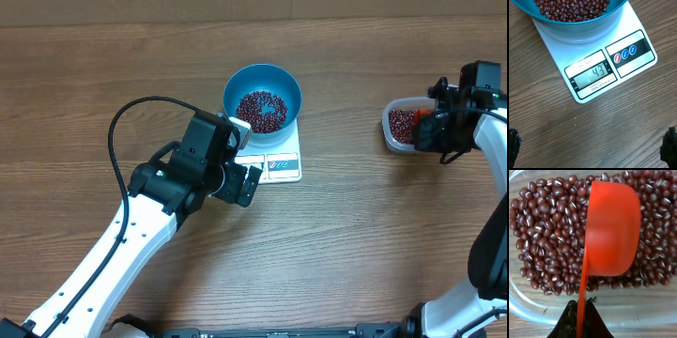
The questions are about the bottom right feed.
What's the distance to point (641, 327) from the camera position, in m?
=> 0.176 meters
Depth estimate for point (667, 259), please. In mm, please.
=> 131 millimeters
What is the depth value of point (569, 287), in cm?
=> 12.9 centimeters
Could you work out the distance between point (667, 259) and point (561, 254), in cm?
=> 9.0 centimeters
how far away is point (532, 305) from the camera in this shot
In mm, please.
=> 178 millimeters
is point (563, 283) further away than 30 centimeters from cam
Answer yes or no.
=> no
